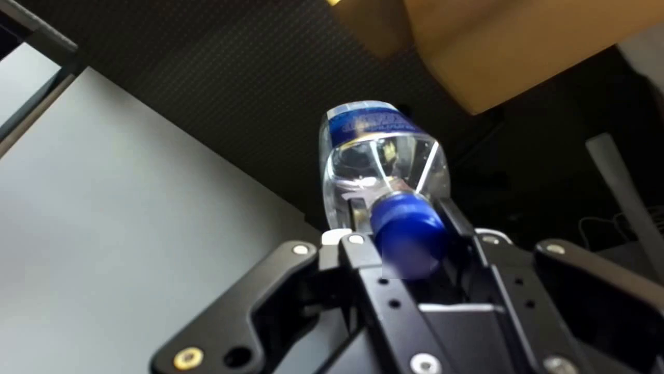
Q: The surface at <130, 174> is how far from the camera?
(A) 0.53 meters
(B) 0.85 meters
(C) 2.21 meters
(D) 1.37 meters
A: D
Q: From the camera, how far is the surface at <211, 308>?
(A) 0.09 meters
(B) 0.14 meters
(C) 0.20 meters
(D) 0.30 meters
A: A
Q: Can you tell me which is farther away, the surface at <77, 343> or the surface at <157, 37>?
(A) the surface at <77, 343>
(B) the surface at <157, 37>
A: B
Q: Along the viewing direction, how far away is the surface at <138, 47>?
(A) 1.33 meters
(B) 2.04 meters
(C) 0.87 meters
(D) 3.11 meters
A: A
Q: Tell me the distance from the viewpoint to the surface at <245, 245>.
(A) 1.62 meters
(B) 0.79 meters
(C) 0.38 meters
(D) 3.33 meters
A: A
